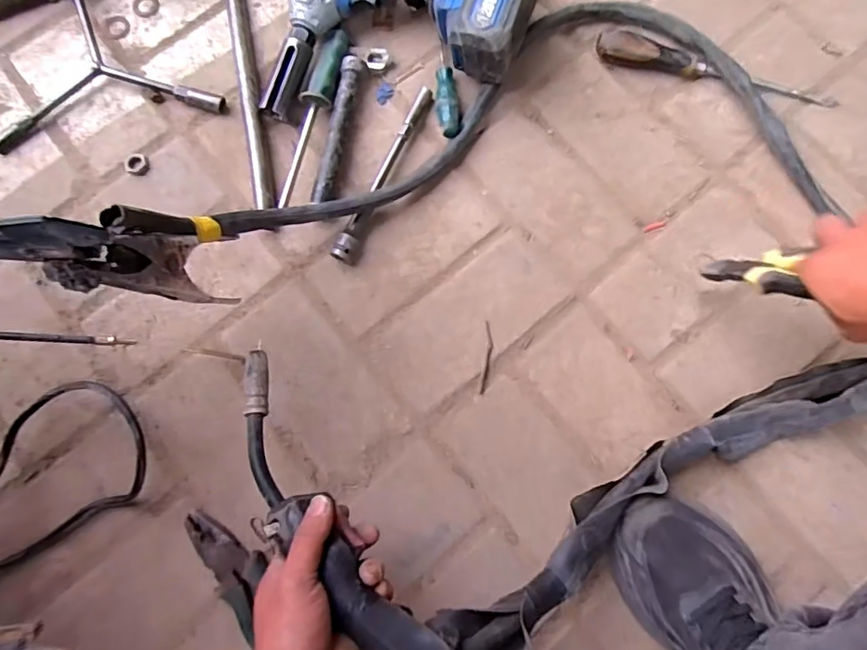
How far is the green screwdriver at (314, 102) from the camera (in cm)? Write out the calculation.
Edge pixels: (340, 27), (279, 208)
Actual size across the view ≈ 19.1 cm
Apparent size = √((340 − 279)² + (208 − 27)²) = 191 px
Focal length ≈ 550 px
Distance from the camera = focal length × actual size / apparent size = 550 × 19.1 / 191 = 55.0 cm
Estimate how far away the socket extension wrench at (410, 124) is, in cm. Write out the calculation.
Edge pixels: (426, 86), (340, 261)
Actual size across the view ≈ 19.4 cm
Apparent size = √((426 − 340)² + (261 − 86)²) = 195 px
Distance from the camera = focal length × actual size / apparent size = 550 × 19.4 / 195 = 54.7 cm
